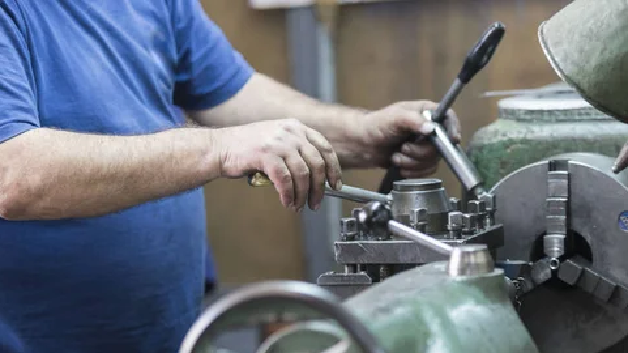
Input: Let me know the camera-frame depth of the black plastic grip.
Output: Approximately 2.35 m.
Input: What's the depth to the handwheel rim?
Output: 1.57 m, roughly.
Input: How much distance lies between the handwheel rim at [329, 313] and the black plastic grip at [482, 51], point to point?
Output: About 0.85 m, straight-line.
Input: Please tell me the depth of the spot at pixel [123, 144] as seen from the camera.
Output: About 2.24 m from the camera.
